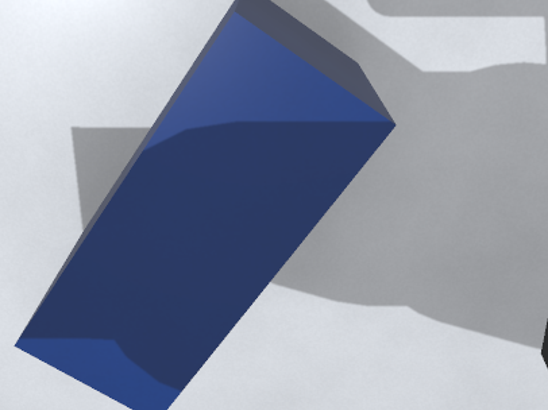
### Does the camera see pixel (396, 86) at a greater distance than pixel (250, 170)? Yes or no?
yes

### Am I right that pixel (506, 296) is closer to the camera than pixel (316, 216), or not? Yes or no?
no

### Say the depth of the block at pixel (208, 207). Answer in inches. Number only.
4.5

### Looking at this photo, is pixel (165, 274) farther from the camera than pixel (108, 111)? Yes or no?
no

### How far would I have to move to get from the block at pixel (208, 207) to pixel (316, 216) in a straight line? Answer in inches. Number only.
0.7

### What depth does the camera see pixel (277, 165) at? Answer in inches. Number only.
4.4

